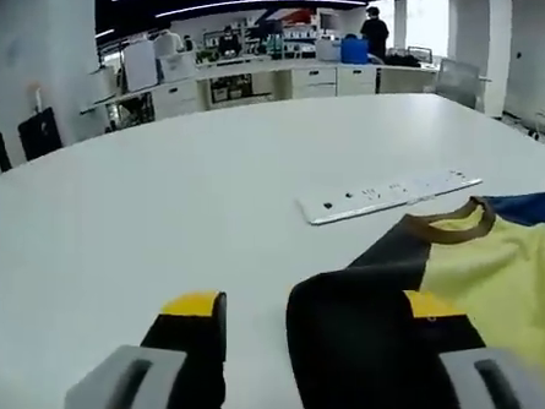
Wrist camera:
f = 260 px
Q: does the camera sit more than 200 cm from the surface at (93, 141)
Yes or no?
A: no
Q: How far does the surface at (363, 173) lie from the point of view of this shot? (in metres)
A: I'd estimate 0.371 m.
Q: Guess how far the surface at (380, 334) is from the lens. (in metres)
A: I'd say 0.149 m.
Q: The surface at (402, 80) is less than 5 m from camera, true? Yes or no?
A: yes
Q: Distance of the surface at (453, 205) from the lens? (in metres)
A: Roughly 0.280 m from the viewpoint.
